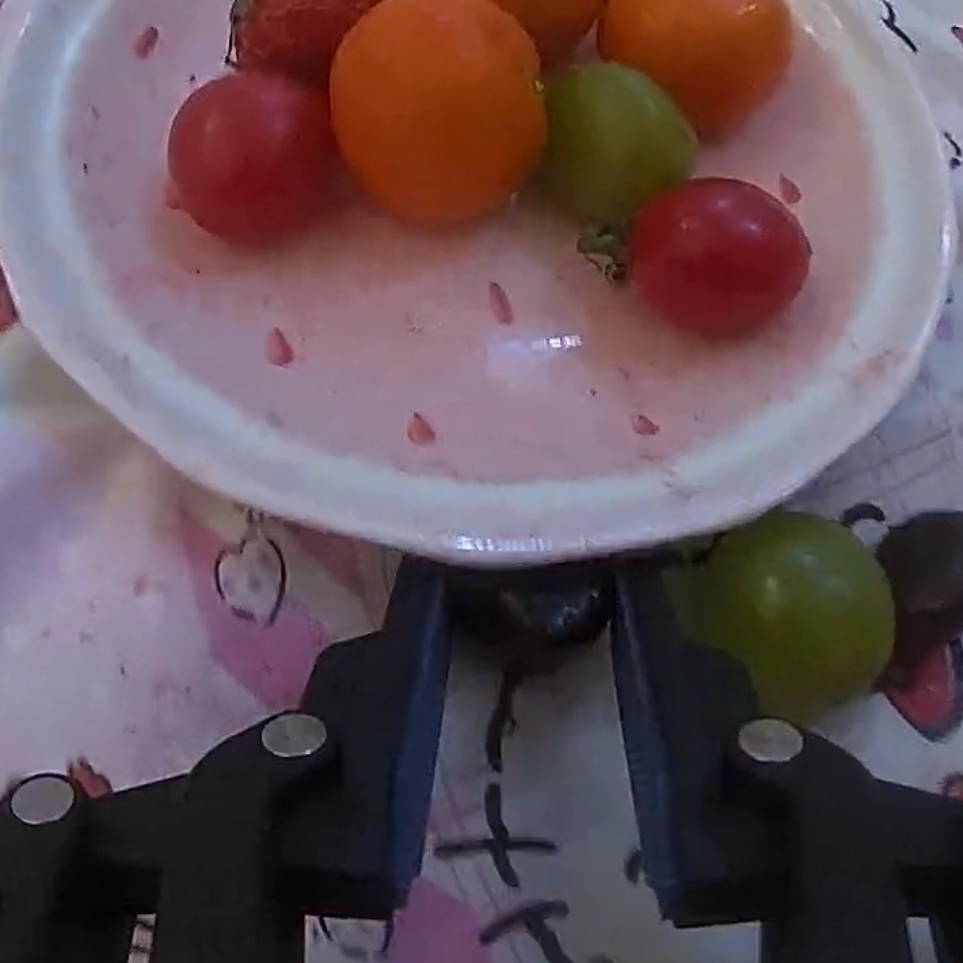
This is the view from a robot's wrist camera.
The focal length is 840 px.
**Question:** To end up at the green fruit at <616, 137>, should the strawberry at <300, 3> be nudged left or right?
**Answer:** right

**Question:** The gripper's maximum opening is 1.4 cm. Is the green fruit at <616, 137> narrow enough to go between the fingers? Write 1 for yes and 0 for no.
**Answer:** 0

